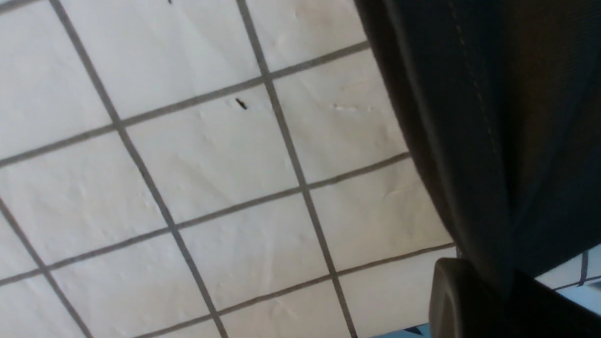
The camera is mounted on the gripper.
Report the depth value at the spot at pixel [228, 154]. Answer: 14.8 centimetres
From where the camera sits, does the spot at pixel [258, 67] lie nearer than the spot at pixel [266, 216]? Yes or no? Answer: yes
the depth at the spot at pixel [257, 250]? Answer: 16.3 centimetres
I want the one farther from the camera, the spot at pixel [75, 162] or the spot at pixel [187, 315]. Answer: the spot at pixel [187, 315]
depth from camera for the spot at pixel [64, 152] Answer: 14.3 centimetres
